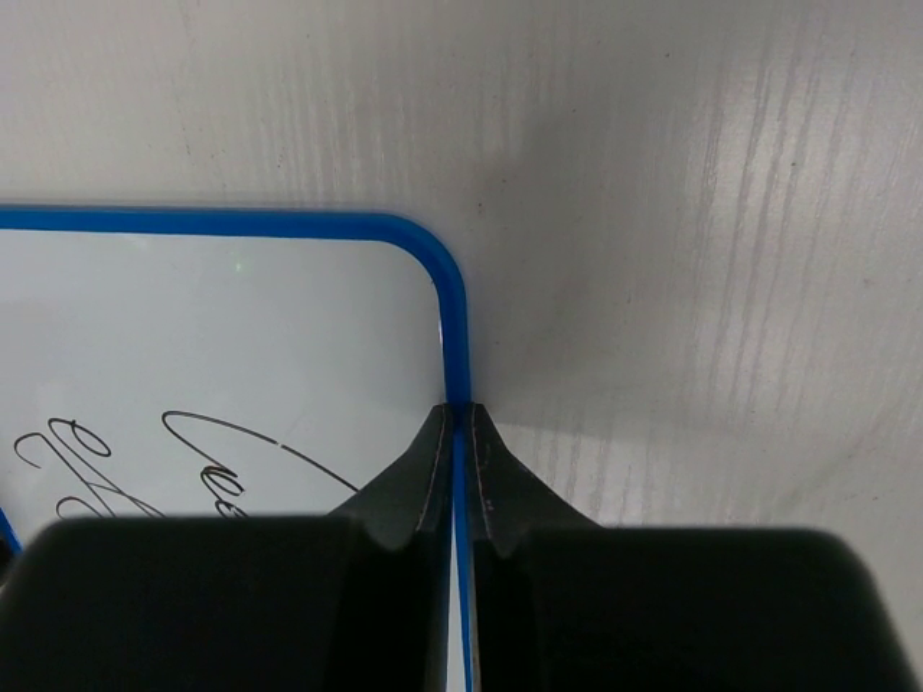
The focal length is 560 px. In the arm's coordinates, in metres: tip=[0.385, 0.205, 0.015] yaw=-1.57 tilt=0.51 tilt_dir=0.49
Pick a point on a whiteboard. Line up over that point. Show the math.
Whiteboard: pixel (191, 374)
Going straight down, the gripper lands at: (463, 410)
Gap right in the image ≈ -0.087 m
Gap up in the image ≈ 0.001 m
Image right, in the arm's axes = (cos(yaw), sin(yaw)) = (cos(-1.57), sin(-1.57)) = (0.001, -1.000)
Image up, in the arm's axes = (-sin(yaw), cos(yaw)) = (1.000, 0.001)
Move = gap right × image right + gap up × image up = -0.087 × (0.001, -1.000) + 0.001 × (1.000, 0.001) = (0.001, 0.087) m
New position = tip + move = (0.385, 0.205) + (0.001, 0.087) = (0.386, 0.292) m
Distance to move = √(0.001² + 0.087²) = 0.087 m
Lined up before the move (within 0.02 m)? 0.087 ≥ 0.02, so no
